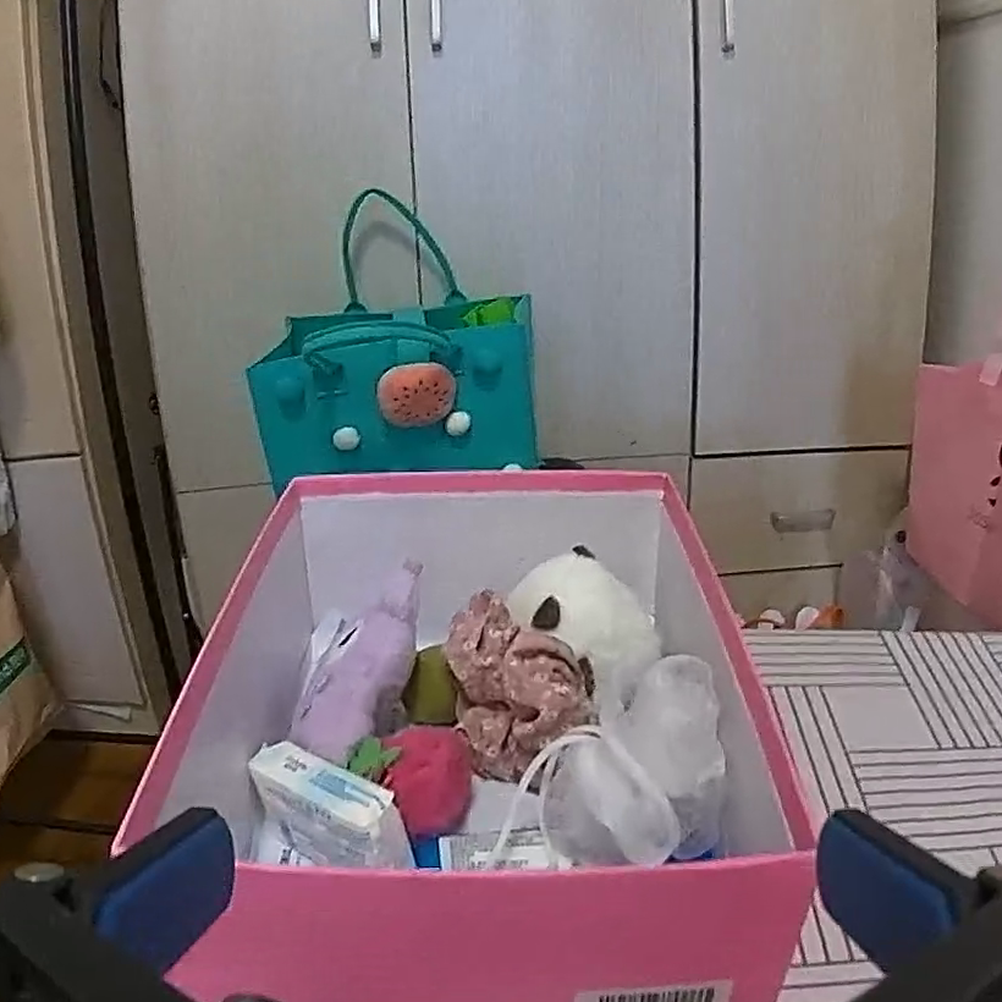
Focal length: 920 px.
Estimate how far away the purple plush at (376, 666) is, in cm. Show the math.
Real size ≈ 3.7 cm
Endpoints: (338, 641), (404, 684)
Size in pixels = √((404 - 338)² + (684 - 641)²) = 79 px
Distance = focal length · real size / size in pixels = 920 · 3.7 / 79 = 43.1 cm
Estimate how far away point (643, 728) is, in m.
0.326
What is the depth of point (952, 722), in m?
0.466
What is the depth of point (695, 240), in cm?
108.7
